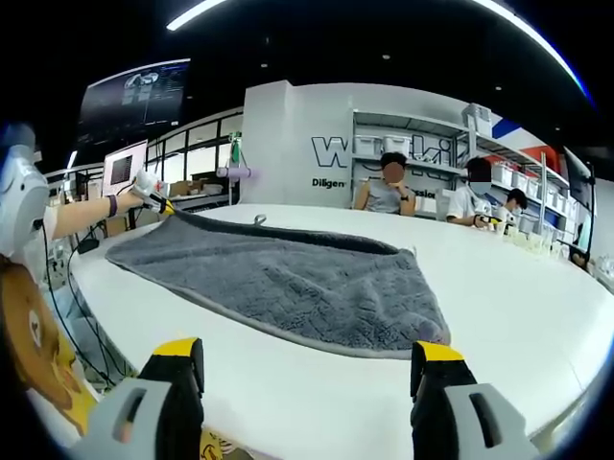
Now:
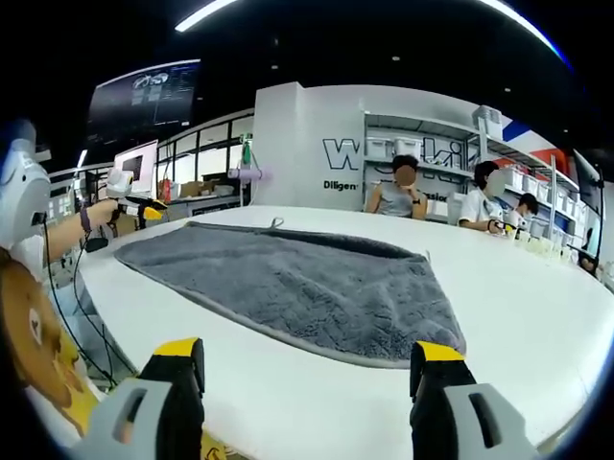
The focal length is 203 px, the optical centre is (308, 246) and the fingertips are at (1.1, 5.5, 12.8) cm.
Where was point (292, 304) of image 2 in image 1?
[279, 298]
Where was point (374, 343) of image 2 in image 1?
[358, 334]
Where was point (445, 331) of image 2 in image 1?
[429, 323]
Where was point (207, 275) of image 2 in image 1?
[197, 273]
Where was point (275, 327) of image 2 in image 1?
[263, 320]
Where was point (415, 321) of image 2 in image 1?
[399, 313]
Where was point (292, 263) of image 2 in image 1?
[279, 259]
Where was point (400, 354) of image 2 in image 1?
[384, 344]
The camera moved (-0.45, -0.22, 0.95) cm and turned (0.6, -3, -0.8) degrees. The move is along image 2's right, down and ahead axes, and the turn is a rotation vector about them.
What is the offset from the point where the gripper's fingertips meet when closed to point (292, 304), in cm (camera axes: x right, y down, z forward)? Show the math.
Match in image 1: (279, 298)
Lens distortion: small
With the camera's turn undone = (279, 298) rotated by (-0.6, 3, 0.8) degrees = (289, 300)
Shift in y = 300 - 304 = -4 px, too small to triangulate
Depth ≈ 22.8 cm
Right of the camera ≈ -1.9 cm
Down from the camera ≈ 6.7 cm
From the fingertips = (right, down, depth) - fingertips = (-1.9, 6.7, 22.8) - (1.1, 5.5, 12.8) = (-3.0, 1.2, 10.0) cm
Would the fingertips close on that exact spot? no
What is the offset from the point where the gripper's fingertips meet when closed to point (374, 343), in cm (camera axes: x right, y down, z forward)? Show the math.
Match in image 1: (358, 334)
Lens distortion: too large to triangulate
Depth ≈ 16.1 cm
Right of the camera ≈ 5.9 cm
Down from the camera ≈ 8.7 cm
From the fingertips = (right, down, depth) - fingertips = (5.9, 8.7, 16.1) - (1.1, 5.5, 12.8) = (4.8, 3.2, 3.3) cm
Would the fingertips close on that exact spot? no
